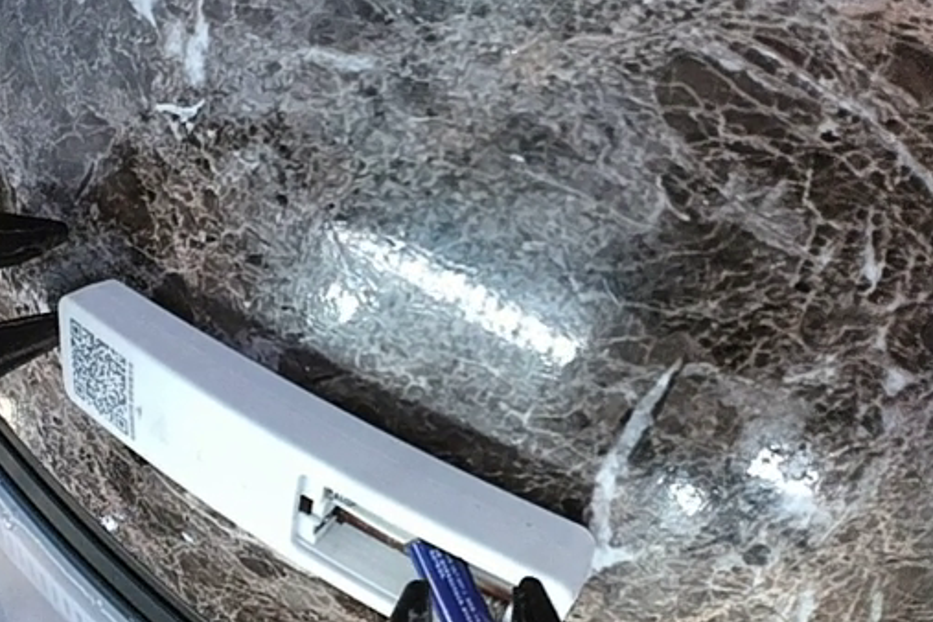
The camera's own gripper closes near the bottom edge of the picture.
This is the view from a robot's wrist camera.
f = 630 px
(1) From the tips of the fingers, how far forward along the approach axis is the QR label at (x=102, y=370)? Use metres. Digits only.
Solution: 0.058
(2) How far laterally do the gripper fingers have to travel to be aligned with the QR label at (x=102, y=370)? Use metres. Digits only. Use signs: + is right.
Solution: -0.097
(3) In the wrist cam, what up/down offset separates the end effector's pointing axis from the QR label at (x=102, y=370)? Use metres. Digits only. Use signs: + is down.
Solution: -0.005
